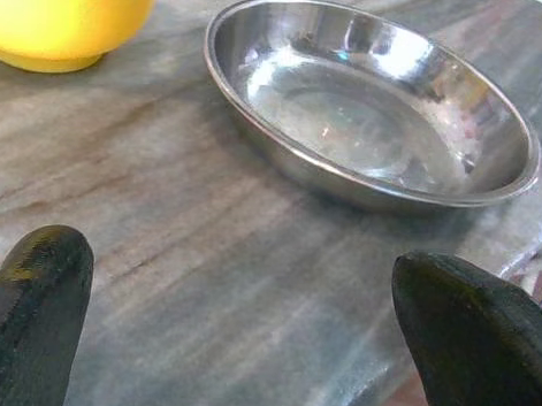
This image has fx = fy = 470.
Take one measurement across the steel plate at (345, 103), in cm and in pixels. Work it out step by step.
True size ≈ 14.3 cm
Opposite edges: (203, 51), (537, 174)
Size in the image = √((537 - 203)² + (174 - 51)²) = 356 px
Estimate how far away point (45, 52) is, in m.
0.186
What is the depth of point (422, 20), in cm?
35.2
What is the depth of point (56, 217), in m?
0.151
